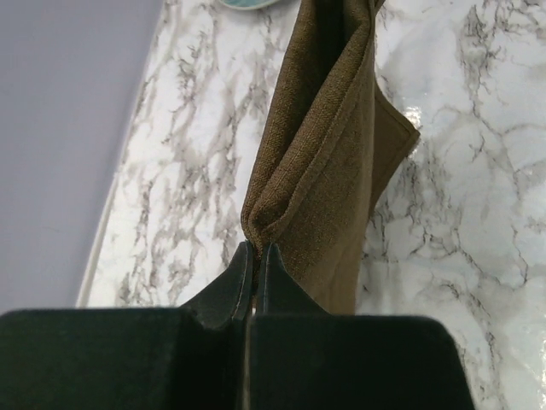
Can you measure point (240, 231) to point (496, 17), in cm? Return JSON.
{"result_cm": 37.9}
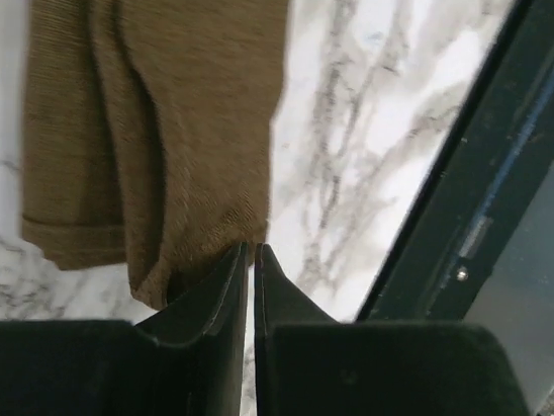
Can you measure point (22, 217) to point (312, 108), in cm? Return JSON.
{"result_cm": 12.9}
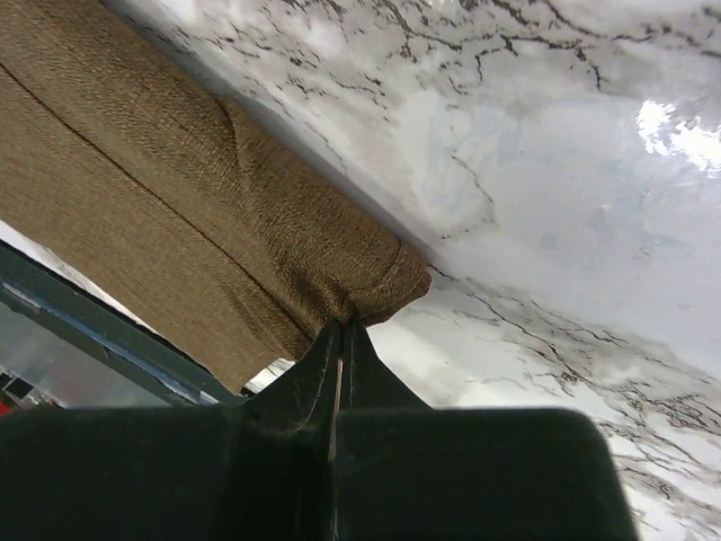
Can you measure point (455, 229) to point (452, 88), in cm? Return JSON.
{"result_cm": 4.1}
